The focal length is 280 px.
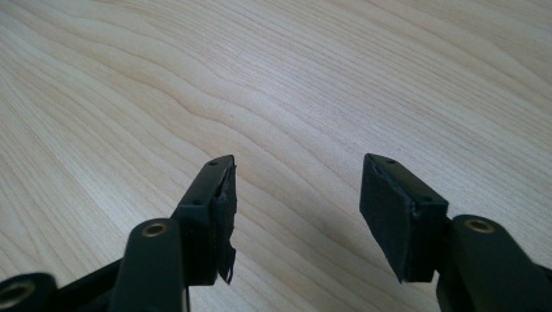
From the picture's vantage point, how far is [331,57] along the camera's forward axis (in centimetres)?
16.1

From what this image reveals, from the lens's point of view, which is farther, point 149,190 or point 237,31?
point 237,31

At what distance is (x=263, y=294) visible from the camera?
0.405 feet

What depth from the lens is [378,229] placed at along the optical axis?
89mm

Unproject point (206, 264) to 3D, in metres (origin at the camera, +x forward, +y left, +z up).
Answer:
(0.070, 0.017, -0.027)

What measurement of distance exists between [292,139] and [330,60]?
0.053 m

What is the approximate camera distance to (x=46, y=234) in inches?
5.73

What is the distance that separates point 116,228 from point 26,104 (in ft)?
0.359

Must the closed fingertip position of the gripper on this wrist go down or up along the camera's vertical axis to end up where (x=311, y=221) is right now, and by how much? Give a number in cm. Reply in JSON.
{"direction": "down", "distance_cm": 2.4}

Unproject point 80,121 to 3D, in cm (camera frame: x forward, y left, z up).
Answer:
(16.8, 11.7, 2.0)

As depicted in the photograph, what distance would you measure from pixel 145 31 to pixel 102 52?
3.1 cm

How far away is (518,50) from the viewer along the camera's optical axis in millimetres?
149

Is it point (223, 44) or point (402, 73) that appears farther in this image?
point (223, 44)

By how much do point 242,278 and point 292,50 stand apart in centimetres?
12.7

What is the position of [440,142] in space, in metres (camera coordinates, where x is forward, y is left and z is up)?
(0.137, -0.080, 0.007)

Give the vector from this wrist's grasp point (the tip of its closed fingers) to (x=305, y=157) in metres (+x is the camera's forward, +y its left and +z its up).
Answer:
(0.030, -0.006, 0.005)

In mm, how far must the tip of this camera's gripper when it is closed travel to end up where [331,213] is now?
33

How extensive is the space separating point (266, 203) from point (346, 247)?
0.042m

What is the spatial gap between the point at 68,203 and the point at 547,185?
0.233 metres

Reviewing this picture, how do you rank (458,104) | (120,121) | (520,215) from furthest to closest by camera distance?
1. (120,121)
2. (458,104)
3. (520,215)

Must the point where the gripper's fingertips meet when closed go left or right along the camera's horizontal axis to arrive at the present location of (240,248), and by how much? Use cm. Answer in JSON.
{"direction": "left", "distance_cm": 2.5}

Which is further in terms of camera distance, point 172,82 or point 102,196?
point 172,82

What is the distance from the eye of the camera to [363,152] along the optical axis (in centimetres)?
14.0

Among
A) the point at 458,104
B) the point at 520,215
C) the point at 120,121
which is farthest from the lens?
the point at 120,121

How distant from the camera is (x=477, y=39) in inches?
6.05

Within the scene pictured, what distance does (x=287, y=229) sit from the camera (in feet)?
0.432

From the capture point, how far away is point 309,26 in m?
0.171
